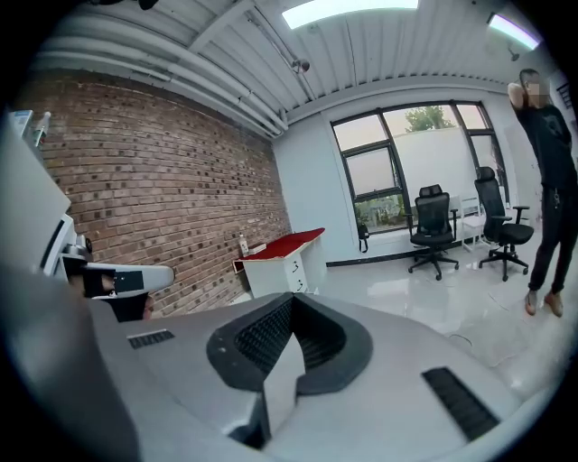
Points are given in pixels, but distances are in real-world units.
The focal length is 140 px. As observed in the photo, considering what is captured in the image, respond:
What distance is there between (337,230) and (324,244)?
324mm

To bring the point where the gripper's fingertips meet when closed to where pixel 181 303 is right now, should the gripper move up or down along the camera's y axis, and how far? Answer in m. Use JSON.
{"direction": "down", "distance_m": 0.501}

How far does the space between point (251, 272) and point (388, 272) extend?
5.711 ft

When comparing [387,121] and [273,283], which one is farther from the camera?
[387,121]

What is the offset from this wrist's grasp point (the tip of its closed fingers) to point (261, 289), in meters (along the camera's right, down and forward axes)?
(-0.296, 0.524, 1.086)

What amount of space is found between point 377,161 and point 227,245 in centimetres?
259.2

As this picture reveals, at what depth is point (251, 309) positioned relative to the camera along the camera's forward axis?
78 mm

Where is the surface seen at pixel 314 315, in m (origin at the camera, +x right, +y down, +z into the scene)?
(0.014, 0.057, 0.079)

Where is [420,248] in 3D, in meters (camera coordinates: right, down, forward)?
(1.965, 0.327, 1.655)

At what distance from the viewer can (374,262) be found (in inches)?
78.80

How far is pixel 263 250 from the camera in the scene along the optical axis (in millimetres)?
1422

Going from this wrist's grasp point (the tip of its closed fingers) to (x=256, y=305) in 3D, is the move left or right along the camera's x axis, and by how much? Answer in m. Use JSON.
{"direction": "left", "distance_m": 0.019}

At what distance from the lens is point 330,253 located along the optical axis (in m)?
2.288

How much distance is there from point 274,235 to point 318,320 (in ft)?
6.346

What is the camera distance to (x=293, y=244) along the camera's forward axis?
137.2 cm

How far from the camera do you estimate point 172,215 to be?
2.675ft

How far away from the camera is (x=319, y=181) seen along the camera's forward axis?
7.128 feet

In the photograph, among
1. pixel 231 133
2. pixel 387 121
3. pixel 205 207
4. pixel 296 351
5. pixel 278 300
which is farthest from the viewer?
pixel 387 121

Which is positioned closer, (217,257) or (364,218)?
(217,257)

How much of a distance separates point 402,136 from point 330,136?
1.286 m

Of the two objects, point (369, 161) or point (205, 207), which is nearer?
point (205, 207)

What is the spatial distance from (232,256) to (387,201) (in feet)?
8.034

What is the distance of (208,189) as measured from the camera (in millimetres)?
1133

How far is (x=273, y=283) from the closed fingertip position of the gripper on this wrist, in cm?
111.5

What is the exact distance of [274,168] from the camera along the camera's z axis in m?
2.326

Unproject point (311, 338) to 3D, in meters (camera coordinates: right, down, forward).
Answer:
(0.012, 0.078, 0.079)

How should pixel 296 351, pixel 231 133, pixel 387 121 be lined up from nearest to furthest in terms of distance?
pixel 296 351 → pixel 231 133 → pixel 387 121
